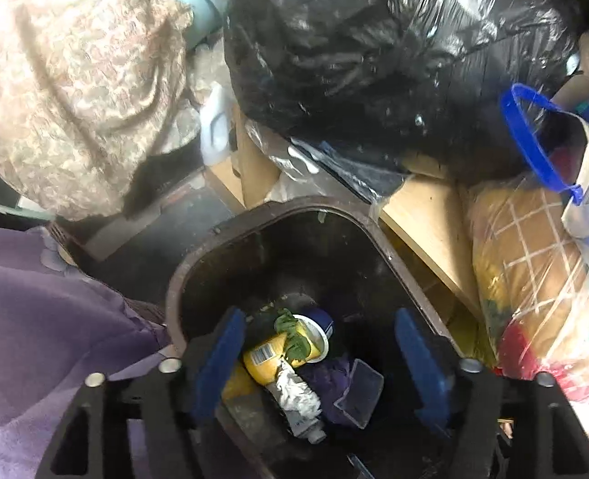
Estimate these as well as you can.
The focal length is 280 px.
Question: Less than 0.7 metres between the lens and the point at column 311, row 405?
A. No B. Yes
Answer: B

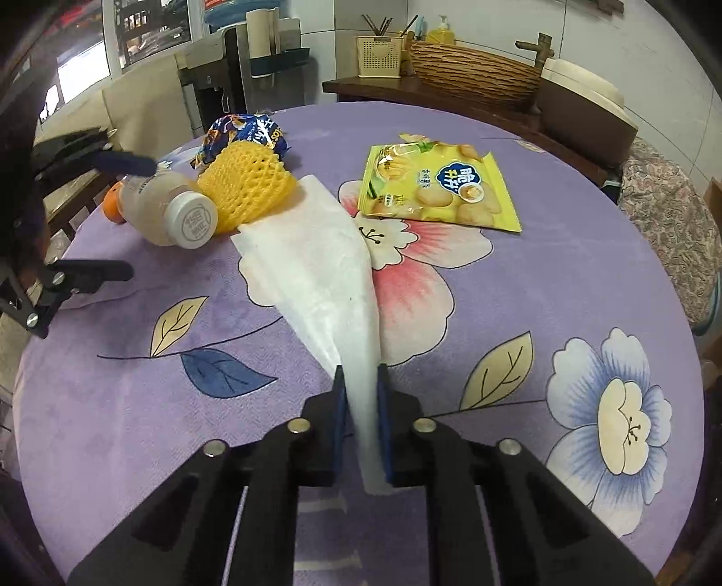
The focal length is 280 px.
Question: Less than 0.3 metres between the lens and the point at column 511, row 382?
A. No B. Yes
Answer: B

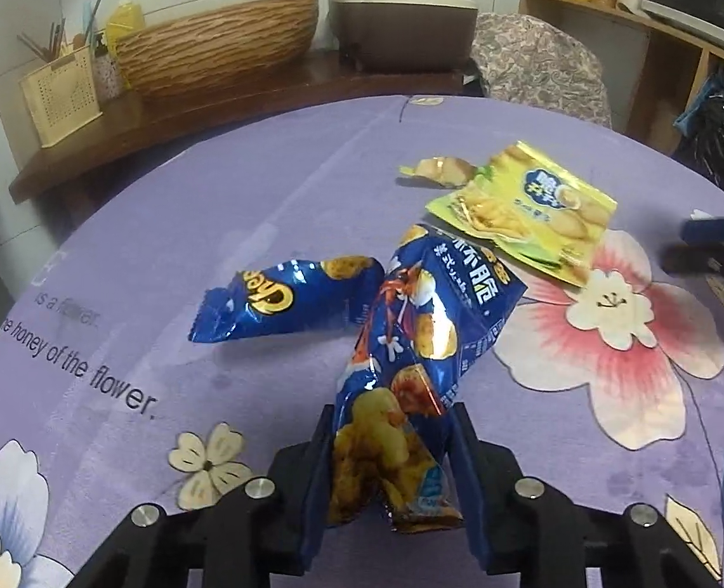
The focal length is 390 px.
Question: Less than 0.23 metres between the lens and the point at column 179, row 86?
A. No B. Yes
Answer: A

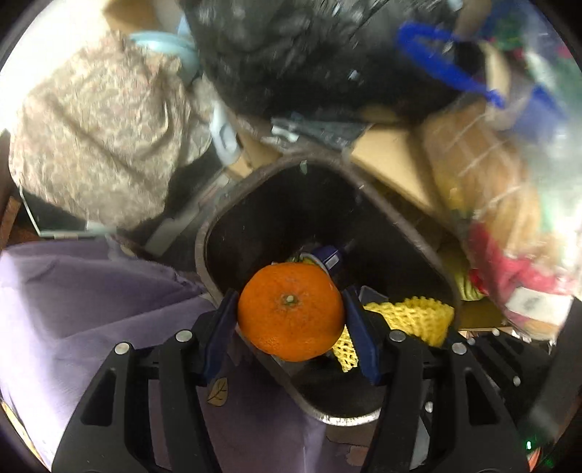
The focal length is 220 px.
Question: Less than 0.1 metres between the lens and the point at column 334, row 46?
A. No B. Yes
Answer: A

